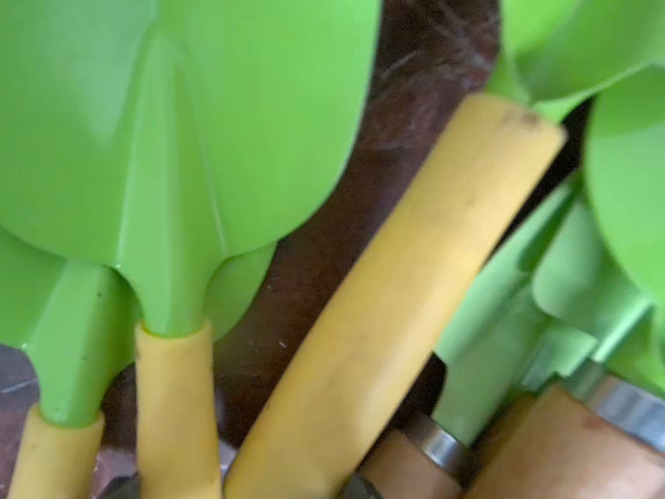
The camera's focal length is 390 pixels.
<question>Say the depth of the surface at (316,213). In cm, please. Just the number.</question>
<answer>9.7</answer>
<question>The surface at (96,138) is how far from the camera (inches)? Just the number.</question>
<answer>2.6</answer>
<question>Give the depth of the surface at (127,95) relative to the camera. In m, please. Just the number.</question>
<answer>0.066</answer>
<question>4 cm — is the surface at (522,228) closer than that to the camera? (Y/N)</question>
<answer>N</answer>
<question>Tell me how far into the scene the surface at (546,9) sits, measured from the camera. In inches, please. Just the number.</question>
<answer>3.2</answer>
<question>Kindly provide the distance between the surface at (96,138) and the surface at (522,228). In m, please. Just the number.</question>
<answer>0.091</answer>
